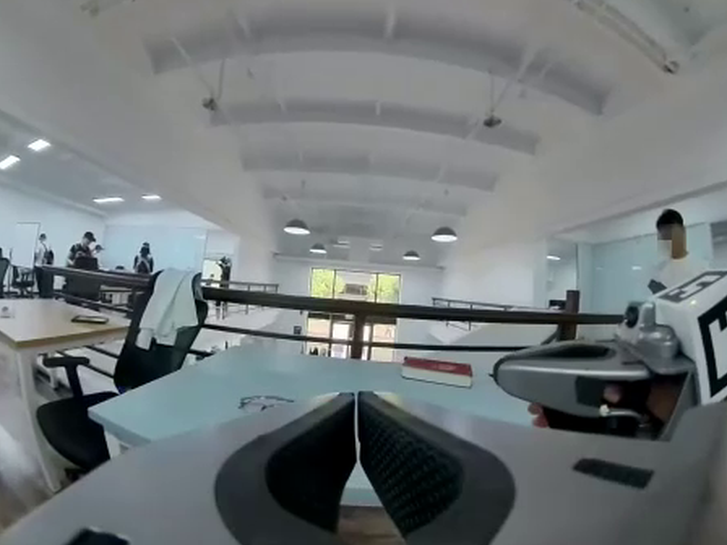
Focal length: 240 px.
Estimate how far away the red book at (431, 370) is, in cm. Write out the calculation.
Real size ≈ 27.3 cm
Edge pixels: (403, 367), (471, 376)
Size in pixels = √((471 − 403)² + (376 − 367)²) = 69 px
Distance = focal length × real size / size in pixels = 240 × 27.3 / 69 = 95.0 cm
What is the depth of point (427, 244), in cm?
625.1
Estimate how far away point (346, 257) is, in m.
6.204
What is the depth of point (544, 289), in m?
4.060
